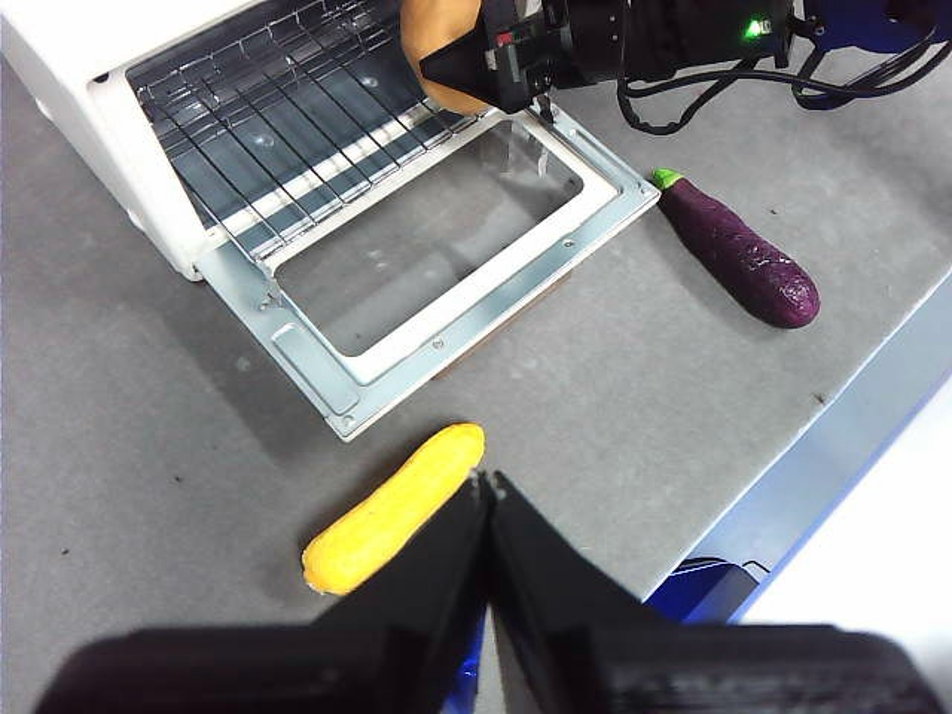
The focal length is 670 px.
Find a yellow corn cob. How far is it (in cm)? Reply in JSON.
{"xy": [391, 507], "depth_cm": 39.1}
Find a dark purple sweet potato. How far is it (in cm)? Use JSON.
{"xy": [740, 253], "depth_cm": 49.0}
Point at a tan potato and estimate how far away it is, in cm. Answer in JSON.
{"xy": [435, 45], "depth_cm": 42.1}
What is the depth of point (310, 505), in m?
0.427
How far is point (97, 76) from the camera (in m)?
0.302
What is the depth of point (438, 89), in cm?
45.0
